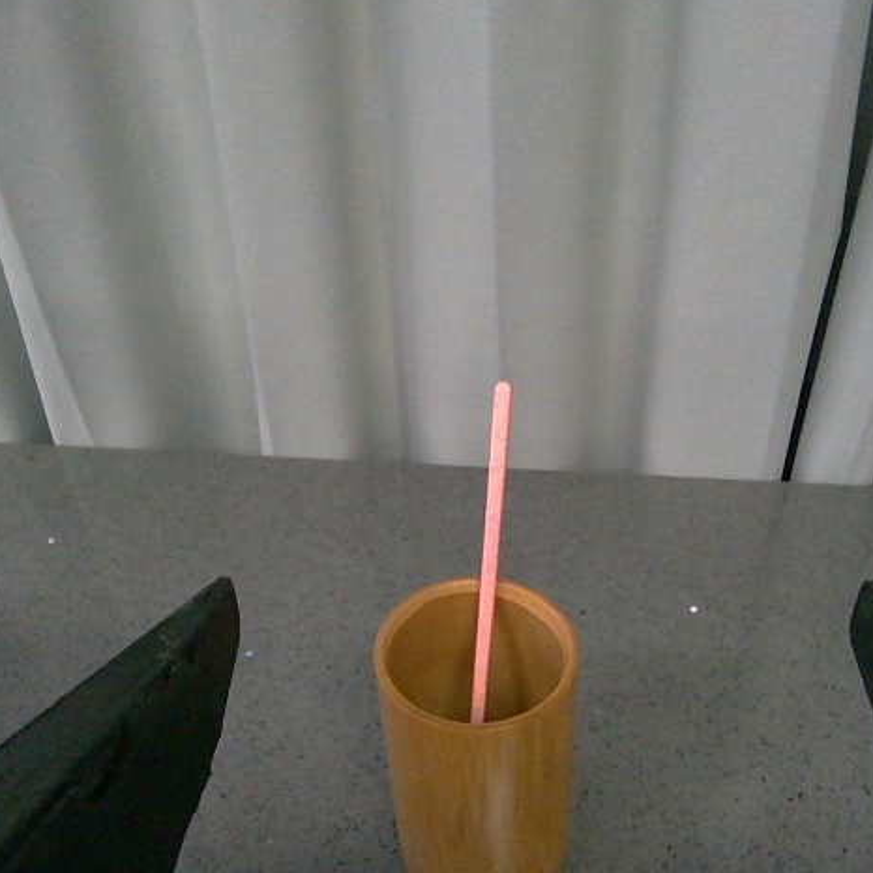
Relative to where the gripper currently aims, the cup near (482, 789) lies 0.4 centimeters to the left and 18.1 centimeters down.
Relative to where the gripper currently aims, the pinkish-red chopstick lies 0.3 centimeters to the left and 15.5 centimeters down.
